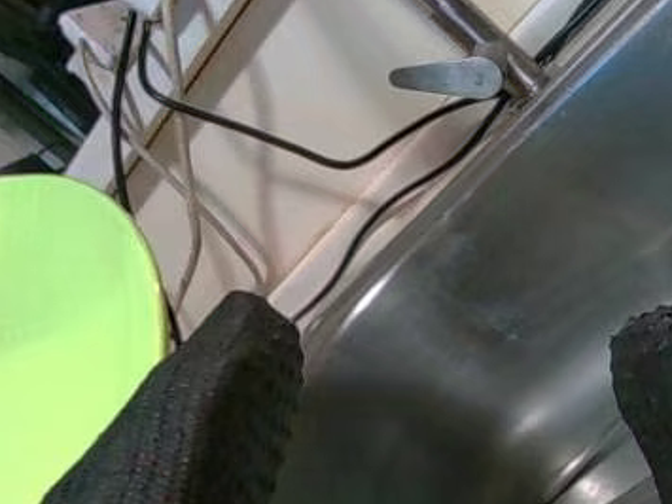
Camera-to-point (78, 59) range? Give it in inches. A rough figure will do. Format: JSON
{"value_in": 26}

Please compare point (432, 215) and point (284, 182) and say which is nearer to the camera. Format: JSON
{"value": "point (432, 215)"}

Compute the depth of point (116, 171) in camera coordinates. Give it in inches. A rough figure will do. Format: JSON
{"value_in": 26}

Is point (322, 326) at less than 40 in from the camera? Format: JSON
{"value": true}

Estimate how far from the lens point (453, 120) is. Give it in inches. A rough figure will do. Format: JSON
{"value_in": 23}

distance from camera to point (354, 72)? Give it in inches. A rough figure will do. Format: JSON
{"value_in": 24}

